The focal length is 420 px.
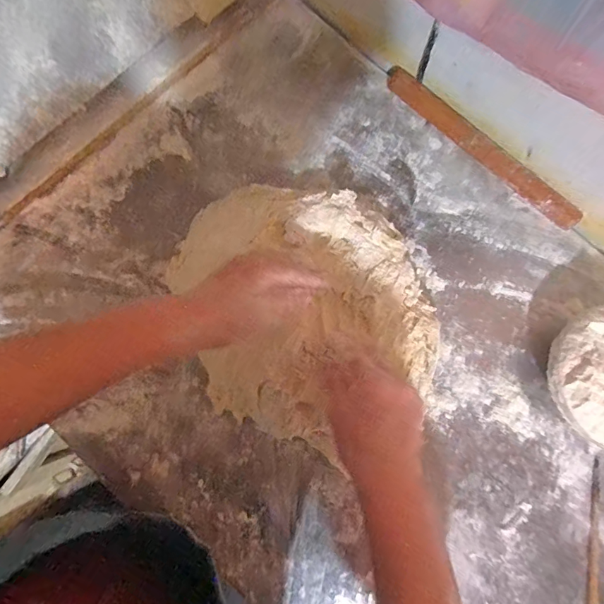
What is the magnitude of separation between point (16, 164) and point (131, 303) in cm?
20.6

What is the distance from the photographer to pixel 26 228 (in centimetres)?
50.6

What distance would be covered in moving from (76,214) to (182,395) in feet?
0.842

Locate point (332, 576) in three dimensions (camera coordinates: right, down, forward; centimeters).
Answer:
(3.2, 28.6, 44.1)

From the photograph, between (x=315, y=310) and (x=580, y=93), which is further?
(x=315, y=310)

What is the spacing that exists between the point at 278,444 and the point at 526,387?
291 mm

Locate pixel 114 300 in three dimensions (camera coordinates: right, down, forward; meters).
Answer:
(-0.220, -0.001, 0.497)

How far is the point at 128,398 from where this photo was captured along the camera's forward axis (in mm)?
471

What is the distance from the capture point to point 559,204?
1.672 feet

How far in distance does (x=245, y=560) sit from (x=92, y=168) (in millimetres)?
483

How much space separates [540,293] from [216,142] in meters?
0.436

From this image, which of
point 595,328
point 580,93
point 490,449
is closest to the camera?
point 580,93

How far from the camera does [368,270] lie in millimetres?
453

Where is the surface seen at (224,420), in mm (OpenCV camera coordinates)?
(-86, 131, 468)

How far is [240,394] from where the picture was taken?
18.51 inches

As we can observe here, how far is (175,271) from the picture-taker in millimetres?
497

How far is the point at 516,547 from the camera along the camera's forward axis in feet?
1.480

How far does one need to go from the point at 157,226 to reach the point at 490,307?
411mm

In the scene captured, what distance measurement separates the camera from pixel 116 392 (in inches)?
18.61

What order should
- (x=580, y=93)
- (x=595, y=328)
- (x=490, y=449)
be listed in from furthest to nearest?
(x=490, y=449), (x=595, y=328), (x=580, y=93)

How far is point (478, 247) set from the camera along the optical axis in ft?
1.688

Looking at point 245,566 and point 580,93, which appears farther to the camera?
point 245,566
